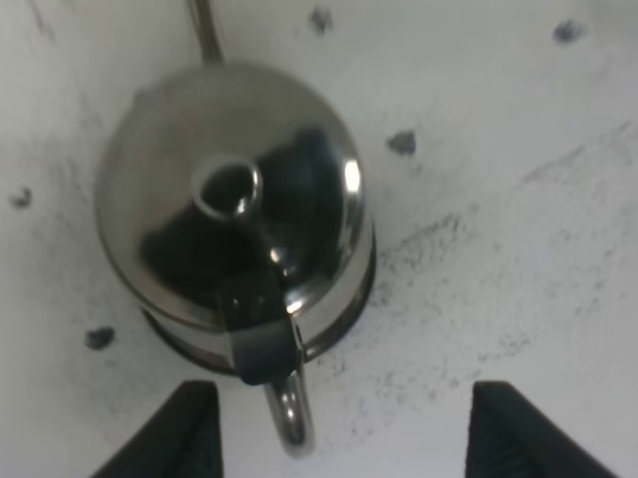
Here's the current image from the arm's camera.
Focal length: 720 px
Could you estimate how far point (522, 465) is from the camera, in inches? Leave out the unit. 3.8
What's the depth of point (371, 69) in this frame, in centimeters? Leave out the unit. 29.0
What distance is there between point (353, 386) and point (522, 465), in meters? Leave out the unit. 0.170
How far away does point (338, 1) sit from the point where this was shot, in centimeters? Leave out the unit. 29.7
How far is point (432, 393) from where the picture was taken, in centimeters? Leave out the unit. 26.2
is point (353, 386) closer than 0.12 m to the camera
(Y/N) N
